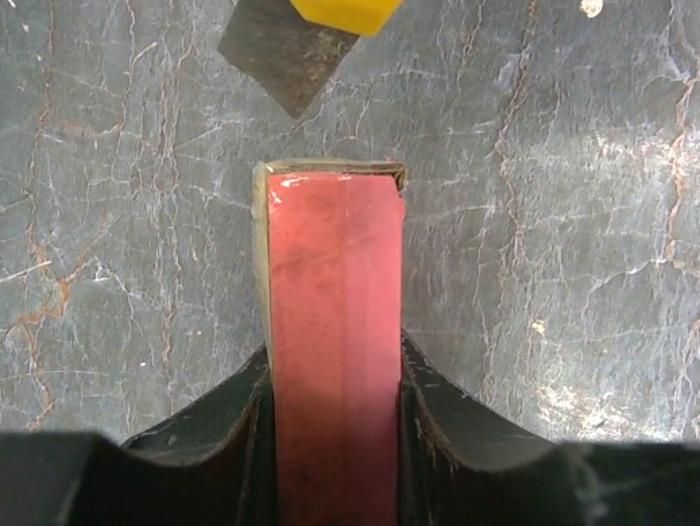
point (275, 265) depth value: 0.094 metres.
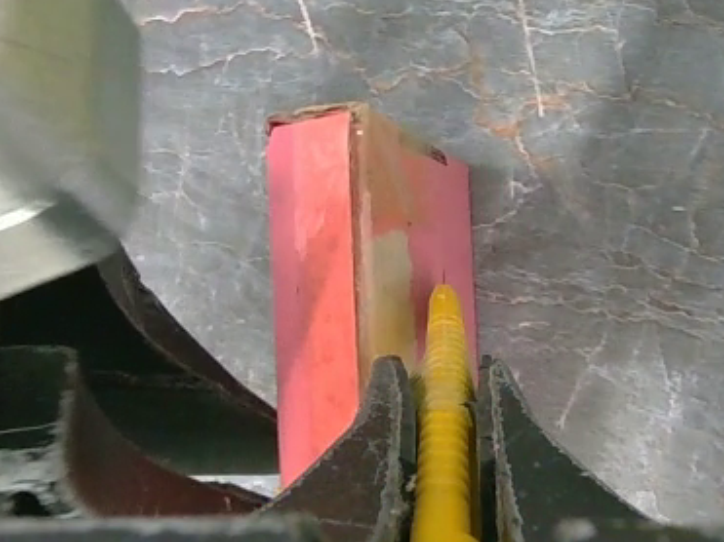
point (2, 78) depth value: 0.071 metres.
